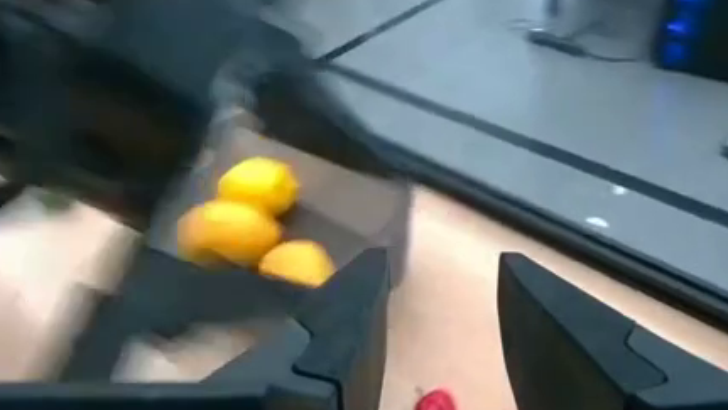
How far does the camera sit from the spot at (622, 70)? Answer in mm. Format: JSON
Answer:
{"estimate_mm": 2288}
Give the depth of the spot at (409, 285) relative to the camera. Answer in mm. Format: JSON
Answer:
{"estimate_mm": 427}
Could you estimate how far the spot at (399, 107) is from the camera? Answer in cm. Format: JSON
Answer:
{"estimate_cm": 229.9}
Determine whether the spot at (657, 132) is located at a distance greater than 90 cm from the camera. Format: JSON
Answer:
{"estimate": true}
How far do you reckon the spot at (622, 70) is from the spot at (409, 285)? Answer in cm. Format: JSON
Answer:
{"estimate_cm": 225.5}
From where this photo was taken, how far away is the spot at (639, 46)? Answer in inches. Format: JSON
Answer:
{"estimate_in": 95.9}
